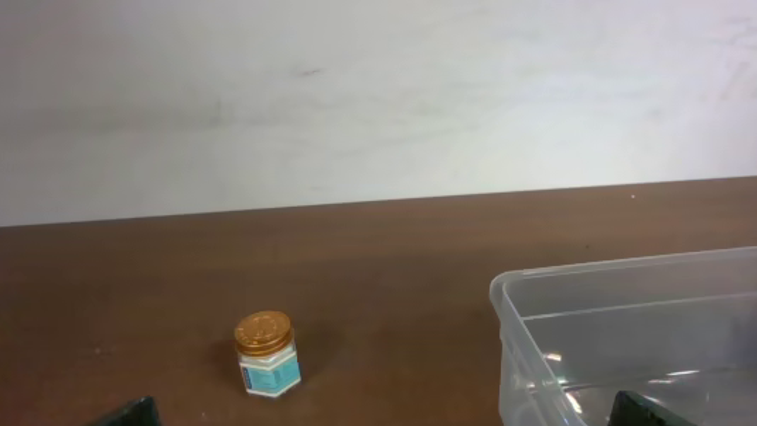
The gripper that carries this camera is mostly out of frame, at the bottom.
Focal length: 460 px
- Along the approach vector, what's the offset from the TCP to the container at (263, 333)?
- ~18.3 centimeters
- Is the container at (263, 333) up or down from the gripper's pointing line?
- down
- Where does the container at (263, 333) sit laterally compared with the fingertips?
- 8.4 centimeters to the left
